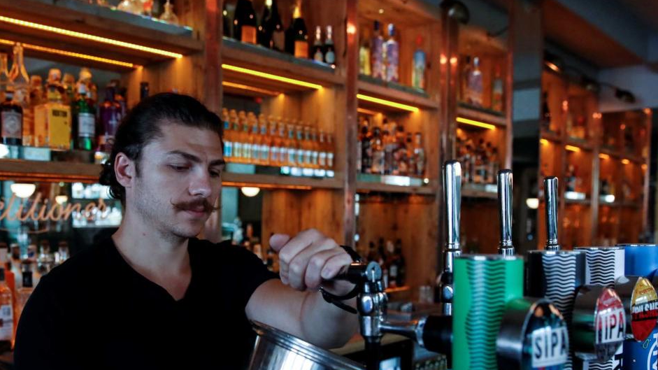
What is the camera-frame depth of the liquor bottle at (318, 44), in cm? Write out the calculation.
Edges: (317, 25), (317, 62)
Real size across the view: about 17.3 cm
Size in the image = 62 - 25 = 37 px
Focal length: about 670 px
Depth = focal length * real size / size in the image = 670 * 17.3 / 37 = 313.3 cm
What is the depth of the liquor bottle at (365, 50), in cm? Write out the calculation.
Edges: (364, 32), (365, 75)
Real size across the view: about 22.9 cm
Size in the image = sqrt((365 - 364)^2 + (75 - 32)^2) = 43 px
Depth = focal length * real size / size in the image = 670 * 22.9 / 43 = 356.8 cm
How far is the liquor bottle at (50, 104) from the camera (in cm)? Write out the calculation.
Edges: (51, 68), (53, 149)
Real size across the view: about 26.1 cm
Size in the image = sqrt((53 - 51)^2 + (149 - 68)^2) = 81 px
Depth = focal length * real size / size in the image = 670 * 26.1 / 81 = 215.9 cm
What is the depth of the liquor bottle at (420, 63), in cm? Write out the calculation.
Edges: (419, 34), (419, 90)
Real size across the view: about 31.3 cm
Size in the image = 90 - 34 = 56 px
Depth = focal length * real size / size in the image = 670 * 31.3 / 56 = 374.5 cm
